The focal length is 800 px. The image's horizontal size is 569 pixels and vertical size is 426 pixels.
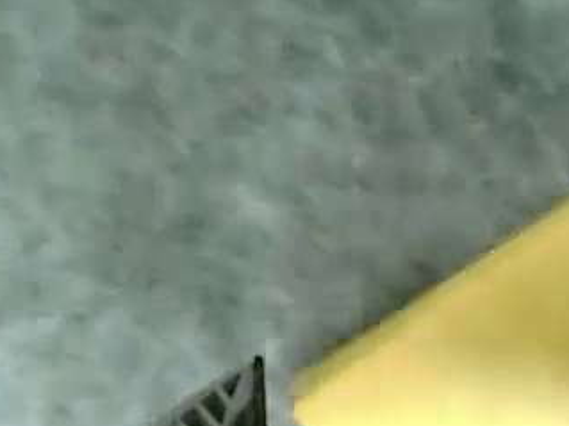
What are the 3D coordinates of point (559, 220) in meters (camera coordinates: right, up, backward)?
(0.037, -0.001, -0.107)

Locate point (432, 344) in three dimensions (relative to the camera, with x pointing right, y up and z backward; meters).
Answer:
(0.021, -0.019, -0.112)

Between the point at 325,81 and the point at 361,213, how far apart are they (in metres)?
0.020

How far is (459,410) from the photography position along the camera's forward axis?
0.375ft

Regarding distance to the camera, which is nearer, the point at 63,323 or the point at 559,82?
the point at 559,82

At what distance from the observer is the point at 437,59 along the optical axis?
0.367 ft

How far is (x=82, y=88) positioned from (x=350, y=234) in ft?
0.145

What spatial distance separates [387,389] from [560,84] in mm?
49

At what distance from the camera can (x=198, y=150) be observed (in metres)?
0.121

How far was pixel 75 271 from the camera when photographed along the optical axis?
5.07 inches

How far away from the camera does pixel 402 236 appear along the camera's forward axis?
0.390 ft

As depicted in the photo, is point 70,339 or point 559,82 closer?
point 559,82

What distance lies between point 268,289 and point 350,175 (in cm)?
2.2

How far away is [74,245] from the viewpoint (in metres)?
0.128

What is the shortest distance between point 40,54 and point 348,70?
0.145 ft

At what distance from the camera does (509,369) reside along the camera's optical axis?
11.1 cm

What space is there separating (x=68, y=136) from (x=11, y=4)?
0.019 meters

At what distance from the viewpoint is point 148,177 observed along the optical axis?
12.3 centimetres

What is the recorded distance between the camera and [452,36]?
11.1 cm

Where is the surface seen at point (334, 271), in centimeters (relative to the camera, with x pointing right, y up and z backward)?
(0.8, -0.9, -12.2)
